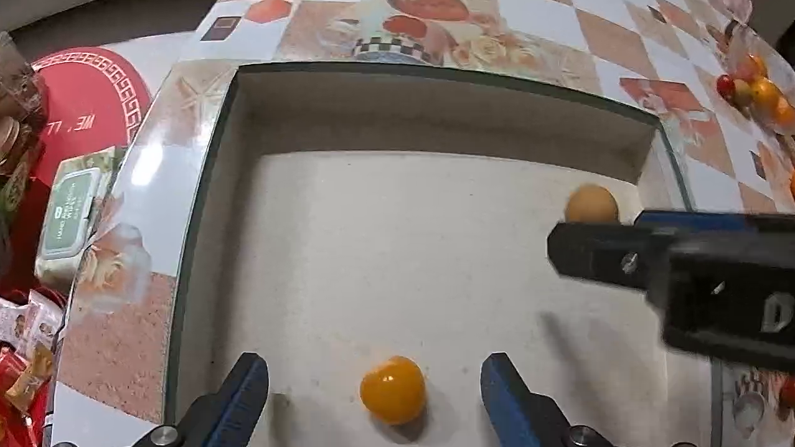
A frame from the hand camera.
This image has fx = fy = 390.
Question: Tell me the width of the yellow fruit in the real world.
(a) 81 millimeters (b) 21 millimeters (c) 42 millimeters (d) 11 millimeters
Answer: b

Question: Which one's further back, the yellow fruit or the box?
(a) the yellow fruit (b) the box
Answer: b

Question: Estimate how far the box seen at (x=433, y=79) lies from the yellow fruit seen at (x=393, y=389) in the physical scene.
(a) 187 millimeters (b) 81 millimeters (c) 123 millimeters (d) 54 millimeters
Answer: c

